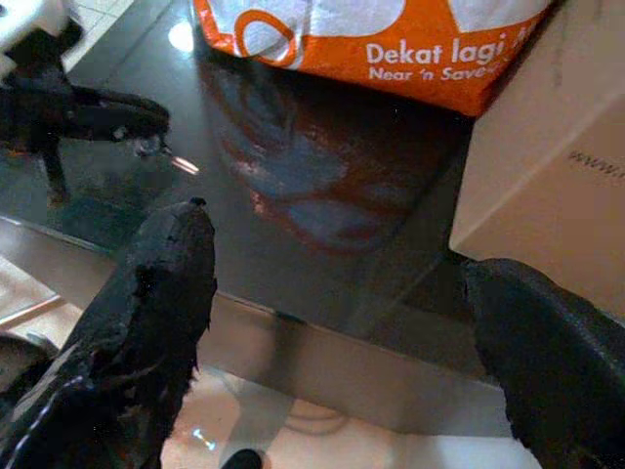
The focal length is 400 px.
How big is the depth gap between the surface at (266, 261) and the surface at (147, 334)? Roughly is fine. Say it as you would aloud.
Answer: twenty-one centimetres
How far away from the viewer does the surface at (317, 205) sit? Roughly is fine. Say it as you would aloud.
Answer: thirty centimetres
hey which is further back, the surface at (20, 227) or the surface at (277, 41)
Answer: the surface at (277, 41)
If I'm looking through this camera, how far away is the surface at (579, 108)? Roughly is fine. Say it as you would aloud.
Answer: eighteen centimetres
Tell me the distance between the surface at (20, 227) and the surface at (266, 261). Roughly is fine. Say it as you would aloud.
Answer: seventeen centimetres
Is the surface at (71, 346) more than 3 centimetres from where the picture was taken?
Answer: yes
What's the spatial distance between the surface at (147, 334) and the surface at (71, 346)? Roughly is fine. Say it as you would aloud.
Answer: one centimetre
